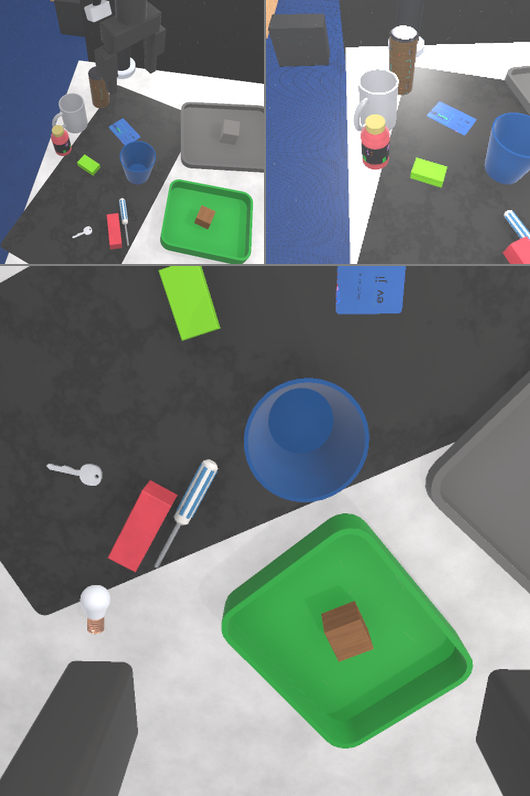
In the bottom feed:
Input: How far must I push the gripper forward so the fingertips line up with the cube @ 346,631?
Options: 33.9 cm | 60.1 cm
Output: 33.9 cm
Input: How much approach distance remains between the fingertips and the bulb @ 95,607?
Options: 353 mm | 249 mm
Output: 353 mm
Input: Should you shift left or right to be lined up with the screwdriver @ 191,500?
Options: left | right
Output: left
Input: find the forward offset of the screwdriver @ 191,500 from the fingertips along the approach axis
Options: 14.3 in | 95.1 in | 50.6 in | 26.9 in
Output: 14.3 in
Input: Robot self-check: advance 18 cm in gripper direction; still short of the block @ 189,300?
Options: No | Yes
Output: Yes
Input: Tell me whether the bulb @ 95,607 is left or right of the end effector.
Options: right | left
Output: left
